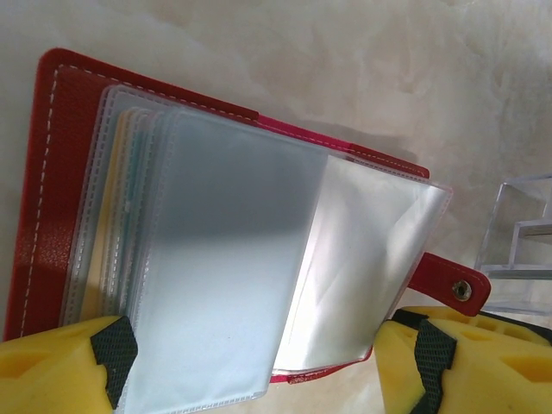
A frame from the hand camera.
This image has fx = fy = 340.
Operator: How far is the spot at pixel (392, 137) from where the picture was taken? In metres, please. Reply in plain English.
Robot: Measured from the camera, the spot at pixel (392, 137) is 0.157 m away.
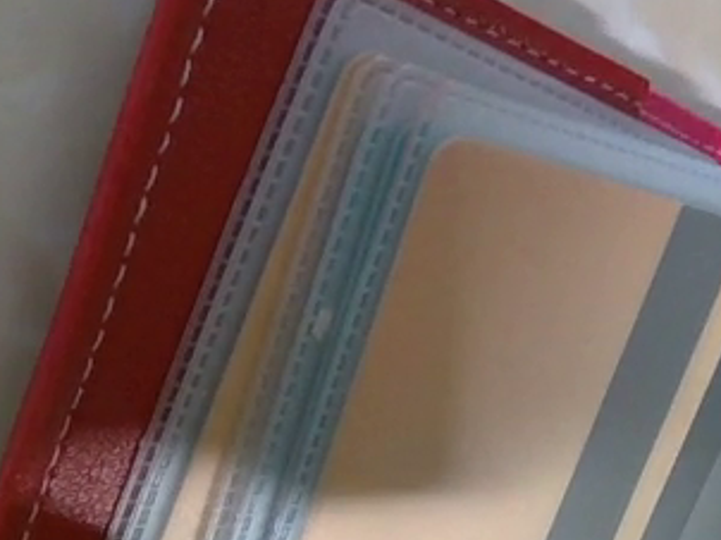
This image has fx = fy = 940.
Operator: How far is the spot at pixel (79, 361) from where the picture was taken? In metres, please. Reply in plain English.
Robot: Measured from the camera, the spot at pixel (79, 361) is 0.082 m away.
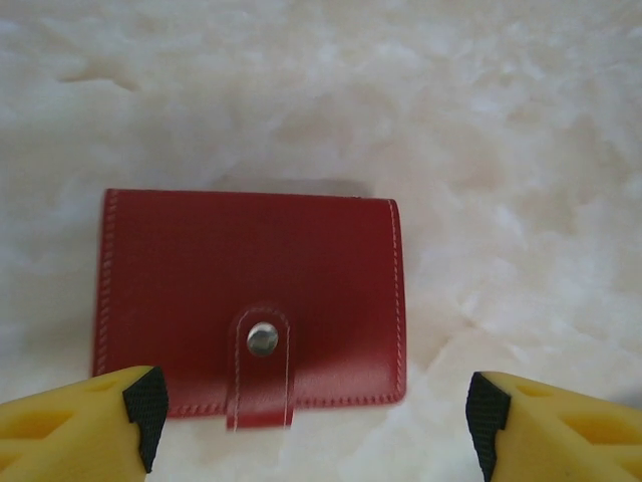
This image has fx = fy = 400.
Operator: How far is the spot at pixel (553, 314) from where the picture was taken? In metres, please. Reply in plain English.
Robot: Measured from the camera, the spot at pixel (553, 314) is 0.177 m away.
